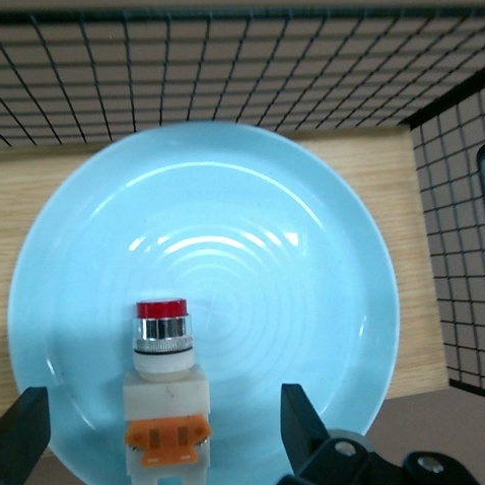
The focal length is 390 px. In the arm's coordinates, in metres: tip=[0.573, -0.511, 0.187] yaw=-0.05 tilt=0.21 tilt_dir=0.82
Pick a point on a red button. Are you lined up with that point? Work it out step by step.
Red button: at (162, 307)
Going straight down, the gripper lands at: (166, 389)
Offset right in the picture ≈ -0.001 m
Offset up in the picture ≈ 0.035 m
Picture right, in the arm's axes = (cos(yaw), sin(yaw)) = (cos(-0.05), sin(-0.05)) = (0.999, -0.050)
Picture up, in the arm's axes = (-sin(yaw), cos(yaw)) = (0.050, 0.999)
Move = offset right · picture right + offset up · picture up = -0.001 · (0.999, -0.050) + 0.035 · (0.050, 0.999) = (0.001, 0.035) m
Goal = tip + move = (0.573, -0.511) + (0.001, 0.035) = (0.574, -0.476) m
Distance to move = √(0.001² + 0.035²) = 0.035 m
Lined up (within 0.02 m)? 0.035 ≥ 0.02, so no
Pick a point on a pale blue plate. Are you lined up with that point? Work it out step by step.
Pale blue plate: at (223, 216)
Going straight down, the gripper lands at: (166, 389)
Offset right in the picture ≈ 0.033 m
Offset up in the picture ≈ 0.080 m
Picture right, in the arm's axes = (cos(yaw), sin(yaw)) = (cos(-0.05), sin(-0.05)) = (0.999, -0.050)
Picture up, in the arm's axes = (-sin(yaw), cos(yaw)) = (0.050, 0.999)
Move = offset right · picture right + offset up · picture up = 0.033 · (0.999, -0.050) + 0.080 · (0.050, 0.999) = (0.037, 0.078) m
Goal = tip + move = (0.573, -0.511) + (0.037, 0.078) = (0.610, -0.433) m
Distance to move = √(0.037² + 0.078²) = 0.086 m
Lined up (within 0.02 m)? 0.086 ≥ 0.02, so no
